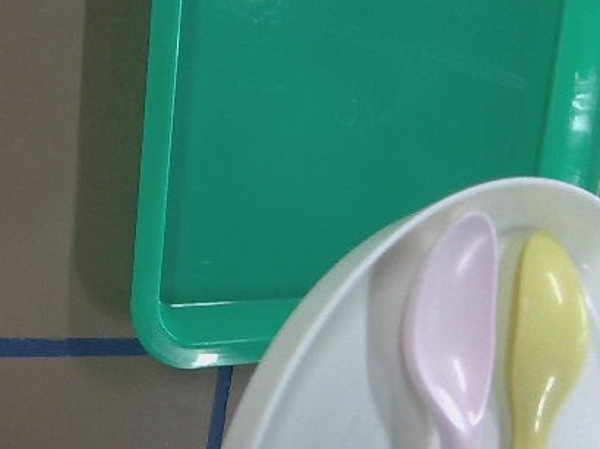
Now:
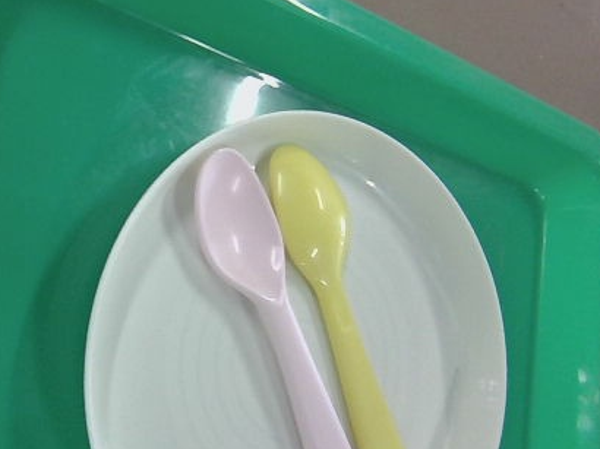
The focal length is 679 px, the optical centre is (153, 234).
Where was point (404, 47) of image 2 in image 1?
out of view
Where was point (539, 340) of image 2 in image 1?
[553, 72]
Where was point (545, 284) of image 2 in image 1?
[562, 30]
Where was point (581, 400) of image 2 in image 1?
[578, 112]
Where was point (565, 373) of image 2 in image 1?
[569, 94]
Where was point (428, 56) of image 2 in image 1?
out of view
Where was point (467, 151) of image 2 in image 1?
out of view
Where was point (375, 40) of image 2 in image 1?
out of view
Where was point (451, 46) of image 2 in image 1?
out of view
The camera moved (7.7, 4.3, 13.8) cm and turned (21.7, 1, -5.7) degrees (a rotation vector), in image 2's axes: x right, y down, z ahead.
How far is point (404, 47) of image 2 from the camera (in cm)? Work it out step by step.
In image 1: out of view, so can't triangulate
Depth by eye ≈ 25.5 cm
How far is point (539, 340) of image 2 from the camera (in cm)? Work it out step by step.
In image 1: (553, 72)
Lens distortion: small
With the camera's turn undone = (553, 72) rotated by (-21.7, -1, 5.7) degrees = (536, 372)
Parallax in y = 372 - 340 = 32 px
Pixels from centre = 372 - 234 = 138 px
Depth = (focal length · move down - pixels from centre · move ahead) / parallax = (679 · 4.3 - 138 · 13.8) / 32 = (2919.7 - 1904.4) / 32 = 1015.3 / 32 = 31.7 cm
